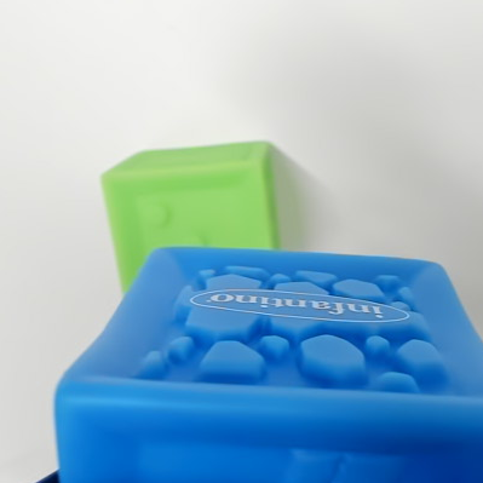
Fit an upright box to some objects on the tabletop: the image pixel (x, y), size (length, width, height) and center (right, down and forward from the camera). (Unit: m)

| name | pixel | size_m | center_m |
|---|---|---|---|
| green rubber block | [212, 195] | [0.055, 0.040, 0.053] | [-0.014, -0.015, 0.234] |

